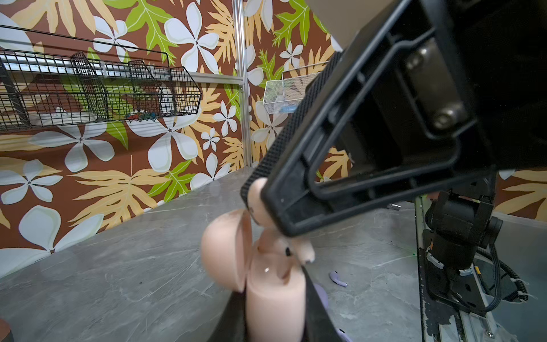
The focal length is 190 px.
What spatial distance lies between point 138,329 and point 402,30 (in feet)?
1.441

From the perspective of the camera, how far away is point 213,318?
0.308 meters

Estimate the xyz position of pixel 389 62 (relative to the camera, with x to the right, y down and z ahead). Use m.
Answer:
(0.038, -0.032, 0.062)

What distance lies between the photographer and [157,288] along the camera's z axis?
36.1 centimetres

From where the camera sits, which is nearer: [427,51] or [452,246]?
[427,51]

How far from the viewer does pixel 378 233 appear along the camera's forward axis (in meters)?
0.482

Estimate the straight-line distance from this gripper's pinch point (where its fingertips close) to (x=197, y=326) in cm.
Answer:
29.4

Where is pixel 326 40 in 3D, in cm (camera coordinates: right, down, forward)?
(18.7, -41.6, 66.5)

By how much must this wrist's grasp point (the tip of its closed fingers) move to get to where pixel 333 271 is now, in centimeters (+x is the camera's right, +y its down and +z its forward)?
(12.0, 13.8, 28.3)

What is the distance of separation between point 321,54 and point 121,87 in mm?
638

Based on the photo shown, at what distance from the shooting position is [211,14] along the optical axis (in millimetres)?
737

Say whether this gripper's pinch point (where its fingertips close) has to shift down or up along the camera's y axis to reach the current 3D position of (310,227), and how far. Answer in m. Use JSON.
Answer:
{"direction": "up", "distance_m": 0.035}

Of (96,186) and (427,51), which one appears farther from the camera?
(96,186)

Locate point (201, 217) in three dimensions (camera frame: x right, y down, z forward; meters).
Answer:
(-0.211, 0.135, 0.576)

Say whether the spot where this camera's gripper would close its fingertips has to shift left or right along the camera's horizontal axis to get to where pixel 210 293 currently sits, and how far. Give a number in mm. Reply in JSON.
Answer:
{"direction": "left", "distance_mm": 113}

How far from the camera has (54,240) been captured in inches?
18.75

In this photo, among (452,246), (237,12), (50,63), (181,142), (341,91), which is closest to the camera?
(341,91)

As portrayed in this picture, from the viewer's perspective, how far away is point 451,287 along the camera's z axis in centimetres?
33.2

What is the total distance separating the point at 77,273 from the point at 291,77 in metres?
0.824

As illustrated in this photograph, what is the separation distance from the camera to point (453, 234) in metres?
0.335

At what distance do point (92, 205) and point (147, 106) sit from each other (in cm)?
29.8

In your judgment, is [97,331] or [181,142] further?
[181,142]

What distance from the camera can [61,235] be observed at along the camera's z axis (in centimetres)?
48.5

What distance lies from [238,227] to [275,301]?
0.027m

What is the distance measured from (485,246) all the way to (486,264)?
135 millimetres

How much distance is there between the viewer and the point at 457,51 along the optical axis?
6.1 centimetres

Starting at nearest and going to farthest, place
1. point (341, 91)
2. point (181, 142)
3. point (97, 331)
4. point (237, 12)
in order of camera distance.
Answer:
point (341, 91) < point (97, 331) < point (181, 142) < point (237, 12)
